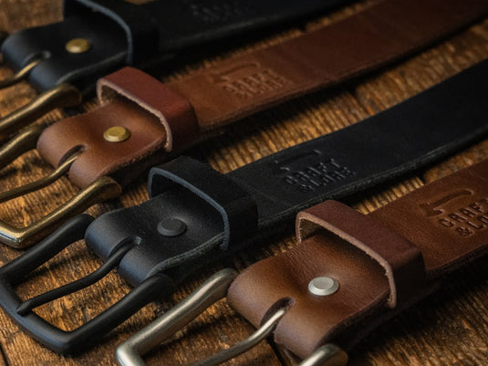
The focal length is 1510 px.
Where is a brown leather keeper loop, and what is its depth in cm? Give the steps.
Position in the image: (370, 244)
Edge pixels: (312, 206), (425, 283)
Apparent size = √((425 - 312)² + (283 - 206)²) = 137 px
Actual size ≈ 3.6 cm
Depth = focal length · actual size / apparent size = 1510 · 3.6 / 137 = 39.7 cm
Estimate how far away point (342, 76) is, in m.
0.493
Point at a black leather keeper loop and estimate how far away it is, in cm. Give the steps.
Position in the image: (211, 193)
Edge pixels: (162, 164), (257, 226)
Apparent size = √((257 - 162)² + (226 - 164)²) = 113 px
Actual size ≈ 3.1 cm
Depth = focal length · actual size / apparent size = 1510 · 3.1 / 113 = 41.4 cm
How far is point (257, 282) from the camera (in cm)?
39.5
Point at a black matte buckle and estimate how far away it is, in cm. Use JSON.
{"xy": [91, 326], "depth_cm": 39.1}
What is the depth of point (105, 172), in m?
0.437
